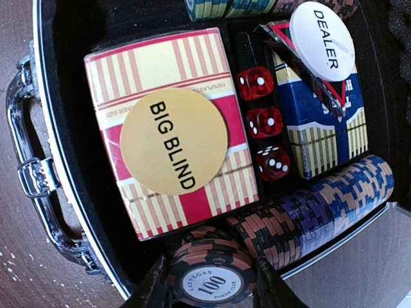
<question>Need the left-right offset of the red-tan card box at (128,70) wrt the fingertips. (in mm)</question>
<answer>37 mm left, approximately.</answer>
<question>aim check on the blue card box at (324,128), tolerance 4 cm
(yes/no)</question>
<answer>no</answer>
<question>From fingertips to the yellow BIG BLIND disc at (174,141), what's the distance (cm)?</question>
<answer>roughly 6.1 cm</answer>
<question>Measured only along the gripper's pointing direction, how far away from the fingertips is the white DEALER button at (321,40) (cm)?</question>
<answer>Around 4.7 cm forward.</answer>
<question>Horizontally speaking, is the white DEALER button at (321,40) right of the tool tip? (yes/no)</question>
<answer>yes</answer>
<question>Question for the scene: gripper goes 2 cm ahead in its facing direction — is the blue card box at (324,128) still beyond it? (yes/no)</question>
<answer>yes</answer>
